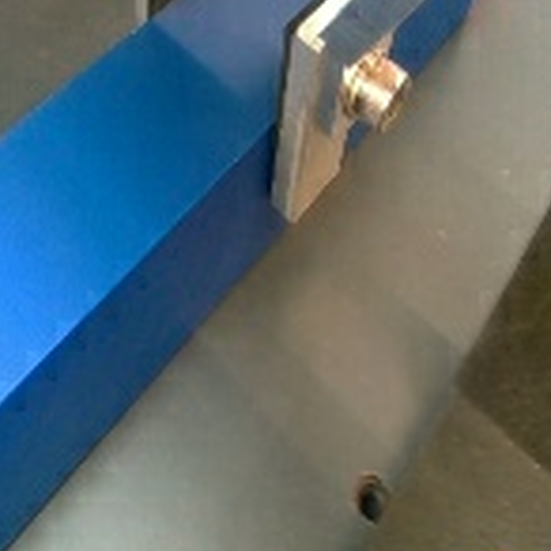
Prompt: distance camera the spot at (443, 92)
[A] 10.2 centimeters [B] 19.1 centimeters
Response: B

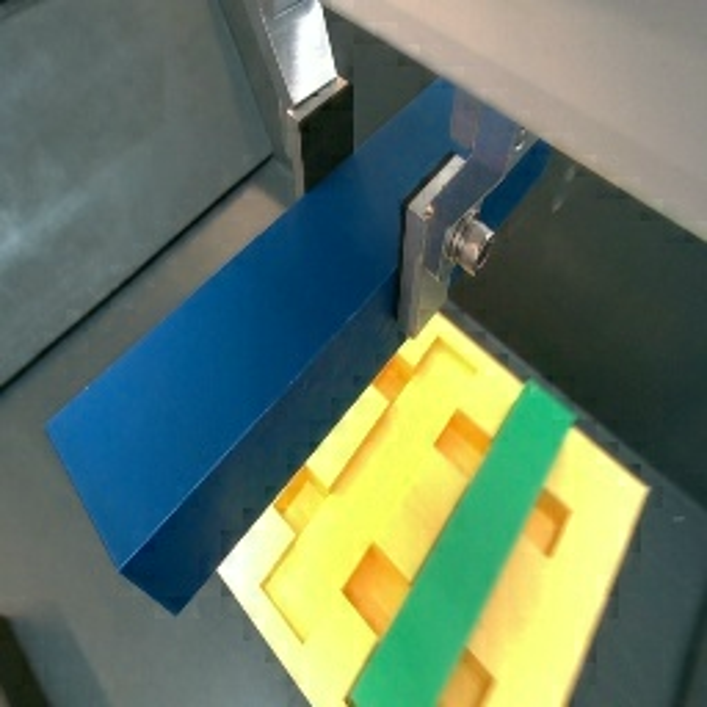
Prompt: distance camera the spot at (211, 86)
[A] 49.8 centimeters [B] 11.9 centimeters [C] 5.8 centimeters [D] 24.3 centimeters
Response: A

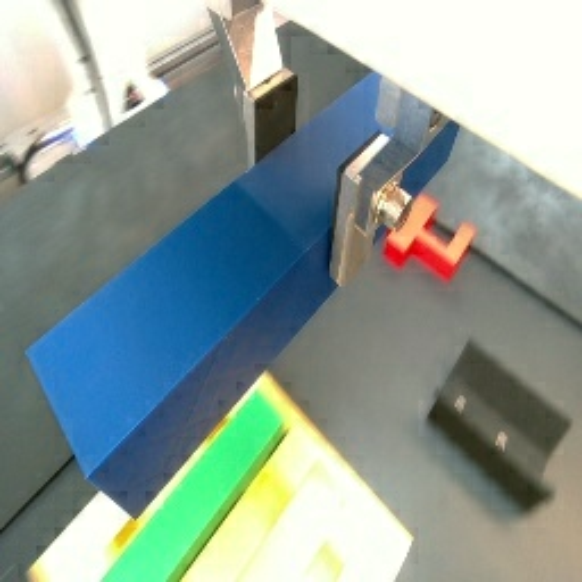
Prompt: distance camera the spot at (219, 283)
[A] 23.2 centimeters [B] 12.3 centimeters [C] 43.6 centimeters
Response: B

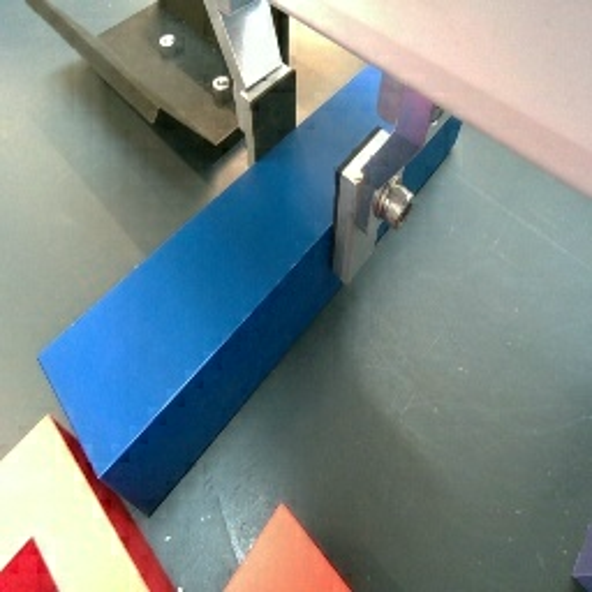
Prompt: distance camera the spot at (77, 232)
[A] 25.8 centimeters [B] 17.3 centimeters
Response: B

